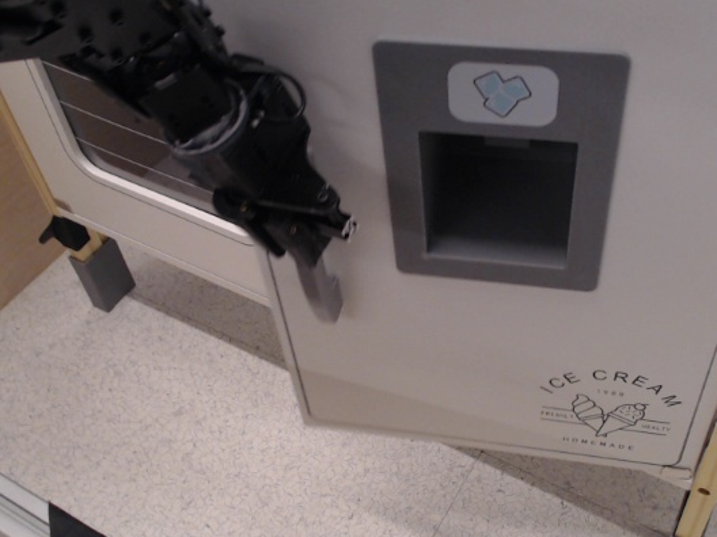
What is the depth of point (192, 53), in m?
0.325
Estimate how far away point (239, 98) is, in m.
0.355
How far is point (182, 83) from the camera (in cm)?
32.6
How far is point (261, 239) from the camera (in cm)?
43.7
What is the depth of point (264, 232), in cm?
43.7
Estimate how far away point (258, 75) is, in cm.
36.2
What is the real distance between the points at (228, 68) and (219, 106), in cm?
1.6
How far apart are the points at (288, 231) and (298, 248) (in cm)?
2.1
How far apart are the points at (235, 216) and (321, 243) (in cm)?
4.7
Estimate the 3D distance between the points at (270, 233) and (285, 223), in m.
0.053
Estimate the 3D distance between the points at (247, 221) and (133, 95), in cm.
10.2
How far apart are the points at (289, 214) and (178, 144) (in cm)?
6.5
